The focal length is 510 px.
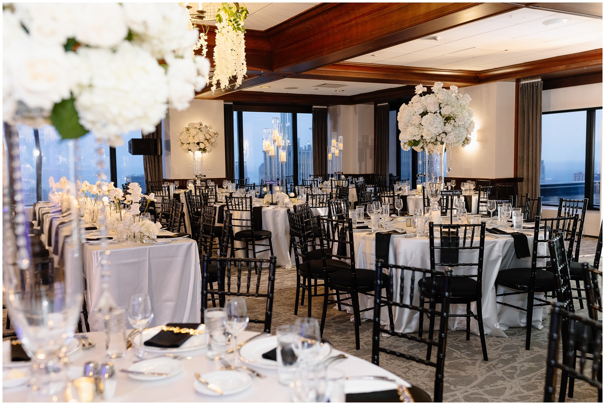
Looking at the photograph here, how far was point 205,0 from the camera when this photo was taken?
4.08 metres

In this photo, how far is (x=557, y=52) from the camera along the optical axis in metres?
9.45

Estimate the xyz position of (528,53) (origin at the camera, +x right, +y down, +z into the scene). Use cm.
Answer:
(418, -276, 945)

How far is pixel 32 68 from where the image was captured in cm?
106

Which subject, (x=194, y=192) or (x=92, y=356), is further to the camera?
(x=194, y=192)

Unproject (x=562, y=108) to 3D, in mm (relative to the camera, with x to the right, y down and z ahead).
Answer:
(5561, -2003, 10891)

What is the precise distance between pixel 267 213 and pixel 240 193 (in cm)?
128

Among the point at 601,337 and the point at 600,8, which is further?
the point at 600,8

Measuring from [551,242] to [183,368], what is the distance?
245cm

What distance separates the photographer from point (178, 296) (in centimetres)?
438

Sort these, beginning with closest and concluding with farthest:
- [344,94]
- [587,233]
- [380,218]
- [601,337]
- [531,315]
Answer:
[601,337], [531,315], [380,218], [587,233], [344,94]

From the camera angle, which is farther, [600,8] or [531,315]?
[600,8]

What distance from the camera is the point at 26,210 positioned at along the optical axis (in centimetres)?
122

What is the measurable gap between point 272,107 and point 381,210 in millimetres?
11197

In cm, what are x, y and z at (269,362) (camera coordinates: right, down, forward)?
(-11, 55, 177)

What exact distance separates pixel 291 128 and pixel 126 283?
496 inches

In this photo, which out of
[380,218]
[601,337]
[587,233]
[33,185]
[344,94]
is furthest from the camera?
[344,94]

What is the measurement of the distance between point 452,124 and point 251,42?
15.0 ft

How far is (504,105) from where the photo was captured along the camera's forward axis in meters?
11.3

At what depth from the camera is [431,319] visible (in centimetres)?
336

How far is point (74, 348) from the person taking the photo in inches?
73.9

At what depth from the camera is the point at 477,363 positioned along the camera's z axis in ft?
12.7

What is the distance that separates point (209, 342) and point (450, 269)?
3.95 ft
